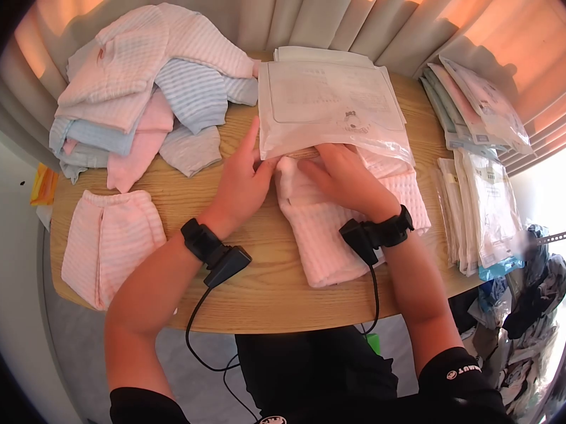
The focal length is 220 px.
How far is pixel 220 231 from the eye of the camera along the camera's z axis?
26.3 cm

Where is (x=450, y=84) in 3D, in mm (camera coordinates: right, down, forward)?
(415, -323, 350)

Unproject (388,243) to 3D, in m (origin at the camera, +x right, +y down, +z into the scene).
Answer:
(0.142, 0.044, 0.268)

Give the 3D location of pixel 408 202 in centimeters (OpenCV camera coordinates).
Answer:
(21.7, -1.6, 33.1)

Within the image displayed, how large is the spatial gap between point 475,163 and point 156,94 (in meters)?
0.692

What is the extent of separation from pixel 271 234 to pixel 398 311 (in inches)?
10.06

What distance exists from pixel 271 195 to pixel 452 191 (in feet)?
1.240

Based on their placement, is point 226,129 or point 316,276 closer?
point 316,276

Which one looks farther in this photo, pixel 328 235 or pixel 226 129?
pixel 226 129

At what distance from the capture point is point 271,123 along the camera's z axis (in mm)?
303

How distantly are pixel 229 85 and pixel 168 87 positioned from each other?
0.114m

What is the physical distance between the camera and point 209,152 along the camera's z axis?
0.336 m

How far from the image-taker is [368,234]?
0.282m

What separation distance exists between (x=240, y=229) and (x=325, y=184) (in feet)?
0.456

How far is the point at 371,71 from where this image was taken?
14.52 inches

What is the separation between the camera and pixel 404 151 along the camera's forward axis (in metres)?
0.328

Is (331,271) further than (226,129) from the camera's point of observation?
No

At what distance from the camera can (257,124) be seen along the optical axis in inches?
11.49

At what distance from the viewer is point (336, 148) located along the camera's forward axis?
271mm

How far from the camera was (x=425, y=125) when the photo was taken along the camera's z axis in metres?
0.425

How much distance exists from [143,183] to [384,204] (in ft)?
1.240
